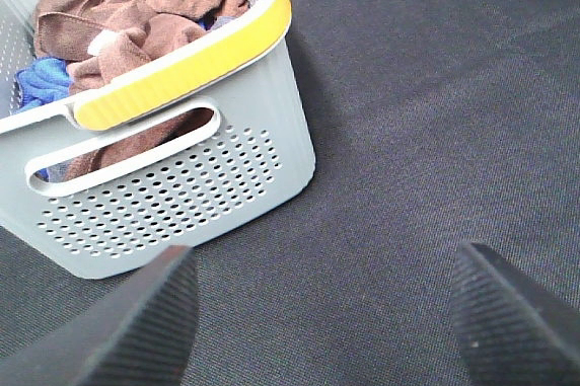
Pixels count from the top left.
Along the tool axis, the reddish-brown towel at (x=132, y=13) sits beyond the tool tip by 40.7 centimeters.
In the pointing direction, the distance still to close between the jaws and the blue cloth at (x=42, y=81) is 36.3 centimeters.
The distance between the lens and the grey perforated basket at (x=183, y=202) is 37.4 centimeters.
